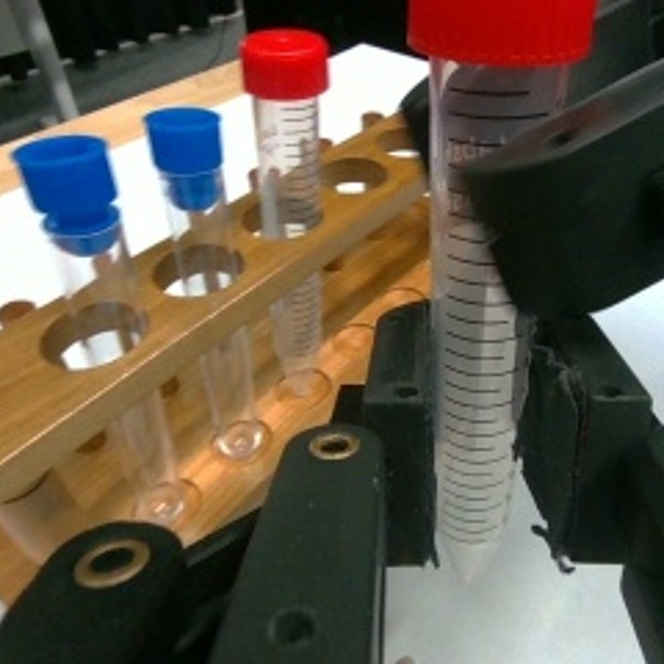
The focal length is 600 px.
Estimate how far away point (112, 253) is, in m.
0.123
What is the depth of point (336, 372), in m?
0.223
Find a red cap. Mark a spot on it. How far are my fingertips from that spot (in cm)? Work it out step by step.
Where the fingertips would meet: pixel (474, 372), depth: about 11.4 cm
Red cap: pixel (283, 53), depth: about 13.7 cm
Ahead = object depth - fingertip depth = 13.7 - 11.4 = 2.3 cm
Right of the fingertips: about -4.2 cm
Down from the fingertips: about -7.2 cm
Straight-line distance = sqrt(ahead^2 + right^2 + down^2) = sqrt(2.3^2 + (-4.2)^2 + (-7.2)^2) = 8.6 cm
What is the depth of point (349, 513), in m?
0.060
